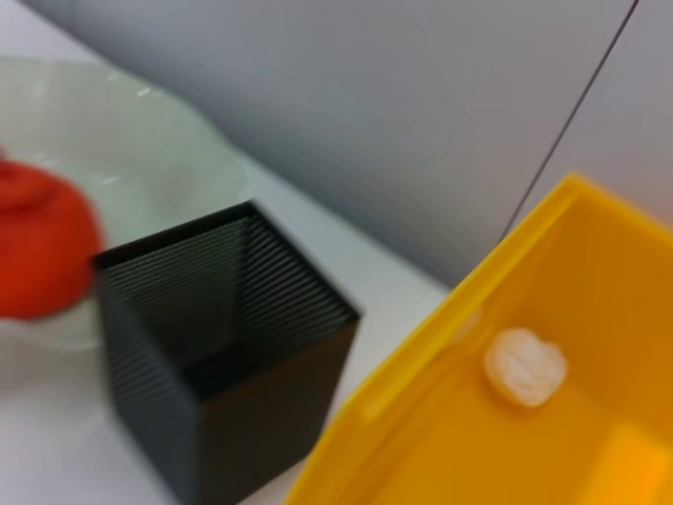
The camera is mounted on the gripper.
Which is more close to camera, pixel (157, 154) or the yellow bin at (442, 422)?
The yellow bin at (442, 422) is in front.
please estimate depth for the crumpled white paper ball at (525, 364)
Measure in millimeters.
About 344 mm from the camera.
How far from the camera would you say pixel (231, 78) is? Measure in millimeters.
It's roughly 462 mm from the lens.
Any idea how far the yellow bin at (442, 422) is from the crumpled white paper ball at (525, 364)? Measure in millimeters.
Looks like 56 mm.
Work out how far pixel (27, 167) is from the camera's viewpoint. Measure in millimeters.
I'd estimate 292 mm.
What's the spatial distance between pixel (231, 78) and pixel (157, 154)? Measure in millimeters.
About 111 mm apart.
Given pixel (6, 382) and pixel (543, 115), return the one farther from the camera.
Probably pixel (543, 115).
